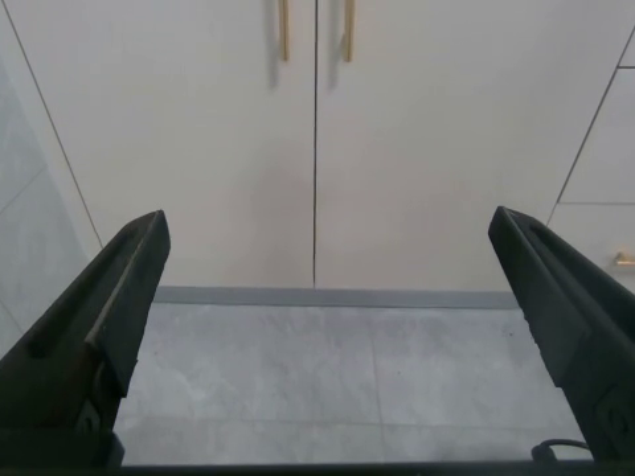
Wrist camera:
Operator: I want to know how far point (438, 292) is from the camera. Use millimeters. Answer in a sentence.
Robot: Point (438, 292) lies at roughly 944 mm from the camera.
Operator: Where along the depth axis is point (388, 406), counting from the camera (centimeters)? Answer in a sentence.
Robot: Point (388, 406) is at a depth of 81.7 cm.
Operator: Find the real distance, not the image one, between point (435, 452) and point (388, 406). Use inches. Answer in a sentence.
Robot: A straight line from point (435, 452) to point (388, 406) would be 4.4 in long.
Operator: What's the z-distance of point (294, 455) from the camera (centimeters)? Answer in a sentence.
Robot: The distance between the lens and point (294, 455) is 74.8 cm.
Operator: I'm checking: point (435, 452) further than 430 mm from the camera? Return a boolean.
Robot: true
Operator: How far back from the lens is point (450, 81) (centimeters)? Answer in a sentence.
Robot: Point (450, 81) sits 59.2 cm from the camera.
